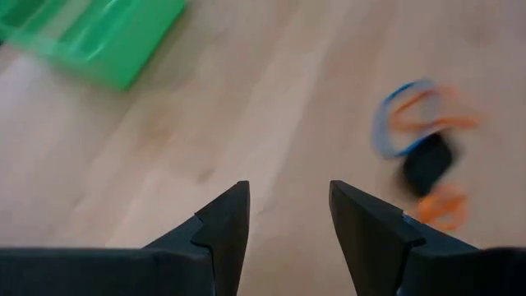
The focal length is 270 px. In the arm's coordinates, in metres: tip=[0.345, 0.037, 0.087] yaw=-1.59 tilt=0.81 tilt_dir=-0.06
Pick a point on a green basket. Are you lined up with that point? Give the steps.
Green basket: pixel (107, 52)
Where the gripper would land, going straight down: (274, 234)
Error right in the picture ≈ -0.122 m
Error up in the picture ≈ 0.117 m
Picture right, in the arm's axes = (cos(yaw), sin(yaw)) = (cos(-1.59), sin(-1.59)) = (-0.019, -1.000)
Picture up, in the arm's axes = (-sin(yaw), cos(yaw)) = (1.000, -0.019)
Move = error right * picture right + error up * picture up = -0.122 * (-0.019, -1.000) + 0.117 * (1.000, -0.019) = (0.119, 0.120) m
New position = tip + move = (0.345, 0.037) + (0.119, 0.120) = (0.464, 0.157) m
Length of the move = sqrt(0.119^2 + 0.120^2) = 0.169 m
Lined up (within 0.02 m)? 0.169 >= 0.02, so no
